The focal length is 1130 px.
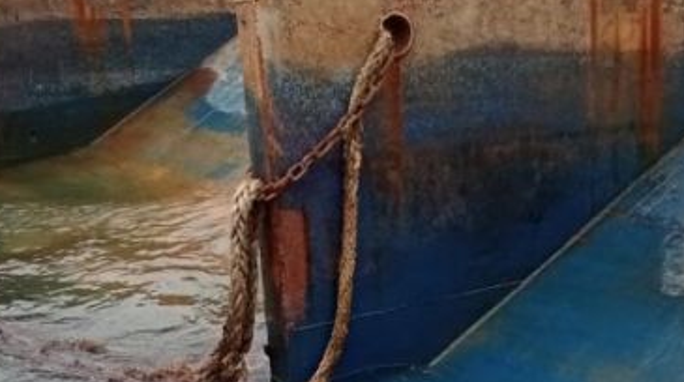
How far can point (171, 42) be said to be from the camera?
34.2ft

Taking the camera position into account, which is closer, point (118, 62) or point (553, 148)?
point (553, 148)

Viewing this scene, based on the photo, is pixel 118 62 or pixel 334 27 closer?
pixel 334 27

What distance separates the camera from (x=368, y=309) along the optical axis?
5035mm

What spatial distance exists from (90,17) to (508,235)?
587cm

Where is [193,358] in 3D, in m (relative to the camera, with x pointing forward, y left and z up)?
(5.97, 0.77, -0.87)

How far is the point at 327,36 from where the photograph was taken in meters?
4.75

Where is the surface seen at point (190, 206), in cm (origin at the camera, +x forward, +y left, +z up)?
(890, 118, -12)

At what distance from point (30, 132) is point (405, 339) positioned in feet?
19.4

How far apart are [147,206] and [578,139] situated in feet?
14.8

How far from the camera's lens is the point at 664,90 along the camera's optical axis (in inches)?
218

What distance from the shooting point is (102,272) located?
7.47 m

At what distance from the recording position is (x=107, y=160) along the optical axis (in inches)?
397

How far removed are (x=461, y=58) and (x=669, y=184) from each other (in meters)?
1.25

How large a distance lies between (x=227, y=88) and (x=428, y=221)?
210 inches

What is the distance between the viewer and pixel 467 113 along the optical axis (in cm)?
515

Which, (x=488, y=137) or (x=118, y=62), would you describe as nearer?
(x=488, y=137)

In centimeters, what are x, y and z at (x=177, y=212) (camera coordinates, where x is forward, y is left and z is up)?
(880, 126, -16)

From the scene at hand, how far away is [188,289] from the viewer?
7096mm

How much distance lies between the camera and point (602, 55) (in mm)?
5361

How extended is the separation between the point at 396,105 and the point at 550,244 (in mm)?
1069
